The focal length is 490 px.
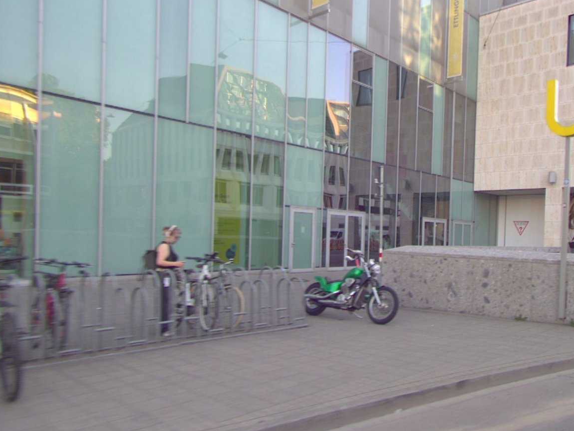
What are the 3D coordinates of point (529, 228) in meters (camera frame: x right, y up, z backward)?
(14.63, -0.72, -28.61)

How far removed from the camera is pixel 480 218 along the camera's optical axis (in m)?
28.3

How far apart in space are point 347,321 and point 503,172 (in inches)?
844

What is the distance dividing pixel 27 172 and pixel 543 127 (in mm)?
23520

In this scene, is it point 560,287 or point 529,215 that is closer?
point 560,287

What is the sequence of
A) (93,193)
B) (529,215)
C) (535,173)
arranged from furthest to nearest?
(529,215), (535,173), (93,193)

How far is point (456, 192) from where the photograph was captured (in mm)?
26375

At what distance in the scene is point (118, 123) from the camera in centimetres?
1409

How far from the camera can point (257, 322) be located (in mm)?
8610

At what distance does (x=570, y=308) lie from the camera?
8214 millimetres

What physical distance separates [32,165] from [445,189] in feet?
76.0

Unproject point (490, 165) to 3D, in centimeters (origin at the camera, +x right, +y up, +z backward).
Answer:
(1154, 275, -2721)

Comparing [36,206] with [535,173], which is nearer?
[36,206]

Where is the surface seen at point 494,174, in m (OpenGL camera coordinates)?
(11.68, 2.22, -27.03)

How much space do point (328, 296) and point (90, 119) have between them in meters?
8.18

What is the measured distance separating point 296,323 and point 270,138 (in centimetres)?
1015

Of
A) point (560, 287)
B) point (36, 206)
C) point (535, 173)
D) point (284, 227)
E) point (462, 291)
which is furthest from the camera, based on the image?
point (535, 173)

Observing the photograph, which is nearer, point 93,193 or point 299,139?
point 93,193

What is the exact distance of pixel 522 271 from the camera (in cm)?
895

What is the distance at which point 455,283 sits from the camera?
9960mm

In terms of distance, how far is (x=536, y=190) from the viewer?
27601 millimetres

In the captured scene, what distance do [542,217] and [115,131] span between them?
2512cm

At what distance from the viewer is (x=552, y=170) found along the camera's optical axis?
80.3 ft
